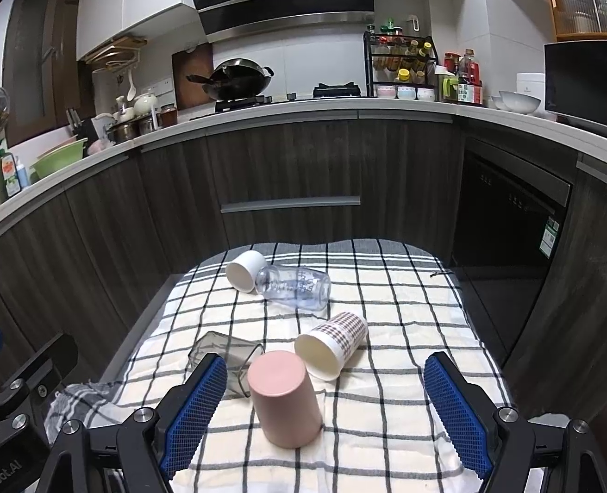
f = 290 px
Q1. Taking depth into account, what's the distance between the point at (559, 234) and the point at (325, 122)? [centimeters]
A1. 84.4 centimeters

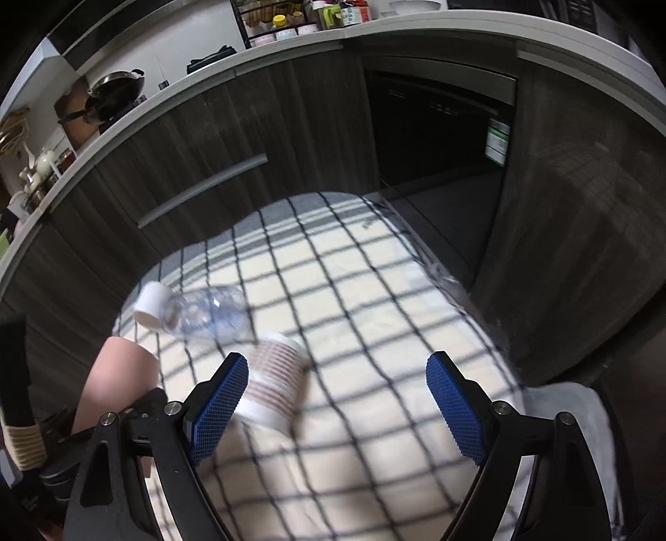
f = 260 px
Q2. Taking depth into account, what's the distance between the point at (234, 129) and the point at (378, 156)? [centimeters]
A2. 54.8 centimeters

